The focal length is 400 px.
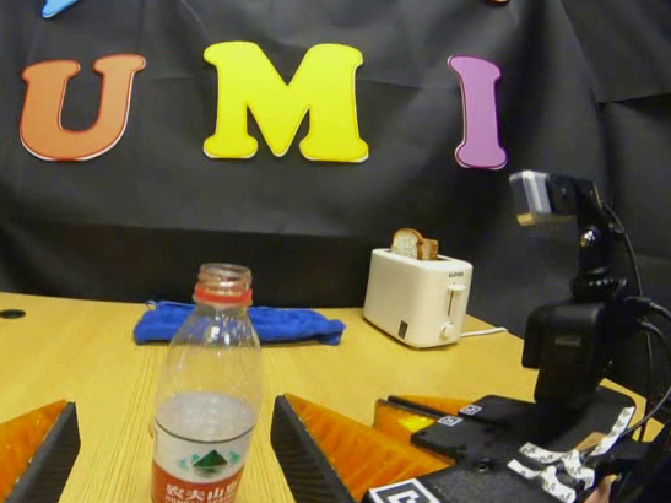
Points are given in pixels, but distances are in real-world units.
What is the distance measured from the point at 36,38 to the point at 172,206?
0.597m

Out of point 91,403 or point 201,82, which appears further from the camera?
point 201,82

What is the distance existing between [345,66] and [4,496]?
0.878m

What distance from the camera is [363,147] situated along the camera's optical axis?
786 mm

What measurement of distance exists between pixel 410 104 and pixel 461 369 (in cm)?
60.3

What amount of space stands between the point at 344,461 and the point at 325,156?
713 mm

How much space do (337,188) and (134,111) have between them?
1.449 feet

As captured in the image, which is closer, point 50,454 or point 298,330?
point 50,454

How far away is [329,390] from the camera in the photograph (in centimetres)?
44.6

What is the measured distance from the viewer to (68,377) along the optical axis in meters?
0.346

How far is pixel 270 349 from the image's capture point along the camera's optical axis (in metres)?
0.555

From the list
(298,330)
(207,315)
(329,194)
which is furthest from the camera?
(329,194)

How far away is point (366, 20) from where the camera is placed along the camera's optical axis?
0.776 metres

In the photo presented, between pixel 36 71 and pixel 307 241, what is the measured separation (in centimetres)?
73.6

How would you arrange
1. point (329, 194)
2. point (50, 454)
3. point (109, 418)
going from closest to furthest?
point (50, 454), point (109, 418), point (329, 194)

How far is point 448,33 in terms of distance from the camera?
0.833 m

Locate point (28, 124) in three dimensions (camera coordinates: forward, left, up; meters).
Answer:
(0.586, 0.607, 0.314)

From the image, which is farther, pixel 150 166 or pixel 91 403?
pixel 150 166

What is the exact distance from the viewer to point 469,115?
0.836m

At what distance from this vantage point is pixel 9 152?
571 millimetres

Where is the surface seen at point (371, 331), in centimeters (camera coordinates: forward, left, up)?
(68.0, -6.9, -15.6)

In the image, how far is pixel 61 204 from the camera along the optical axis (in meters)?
0.609

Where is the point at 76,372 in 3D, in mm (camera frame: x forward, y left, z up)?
(362, 287, -168)
